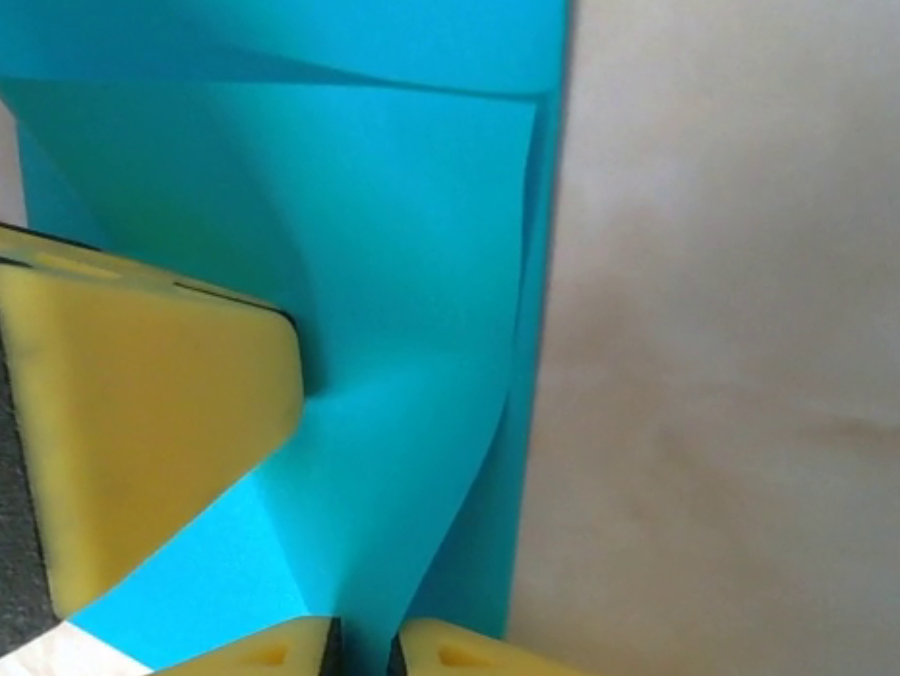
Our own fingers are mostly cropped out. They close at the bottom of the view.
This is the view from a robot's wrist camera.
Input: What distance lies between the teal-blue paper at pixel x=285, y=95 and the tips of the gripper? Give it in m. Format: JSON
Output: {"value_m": 0.068}
